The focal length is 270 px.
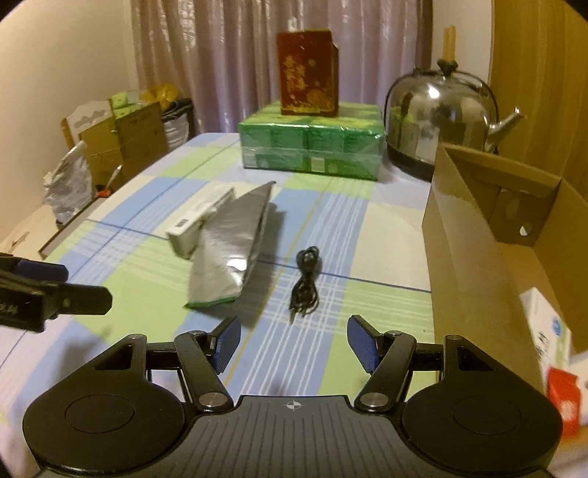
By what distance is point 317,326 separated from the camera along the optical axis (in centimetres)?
25.0

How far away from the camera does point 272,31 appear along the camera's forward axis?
1.062 metres

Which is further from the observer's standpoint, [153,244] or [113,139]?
[113,139]

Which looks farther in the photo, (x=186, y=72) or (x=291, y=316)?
(x=186, y=72)

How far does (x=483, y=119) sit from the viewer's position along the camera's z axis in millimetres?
373

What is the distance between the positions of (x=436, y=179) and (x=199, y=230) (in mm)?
303

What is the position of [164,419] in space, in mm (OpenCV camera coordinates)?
(-28, 35, 47)

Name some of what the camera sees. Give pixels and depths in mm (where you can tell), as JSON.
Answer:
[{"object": "open cardboard box", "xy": [478, 235], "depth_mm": 159}, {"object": "long white box", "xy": [200, 221]}, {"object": "coiled black cable", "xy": [307, 279]}, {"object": "silver foil pouch", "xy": [232, 250], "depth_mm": 261}]

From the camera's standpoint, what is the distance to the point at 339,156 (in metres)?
0.444

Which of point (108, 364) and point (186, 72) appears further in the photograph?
point (186, 72)

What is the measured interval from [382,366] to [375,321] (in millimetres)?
190

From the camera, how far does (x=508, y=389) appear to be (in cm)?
5.0

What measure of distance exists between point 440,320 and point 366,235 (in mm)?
159

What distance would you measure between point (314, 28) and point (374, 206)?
4.096 ft

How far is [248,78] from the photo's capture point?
1.244 m

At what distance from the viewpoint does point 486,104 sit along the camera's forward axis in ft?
1.195

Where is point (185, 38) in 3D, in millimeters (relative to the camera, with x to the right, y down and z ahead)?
(-644, -1285, 1164)

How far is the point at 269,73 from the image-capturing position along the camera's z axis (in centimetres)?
121.5
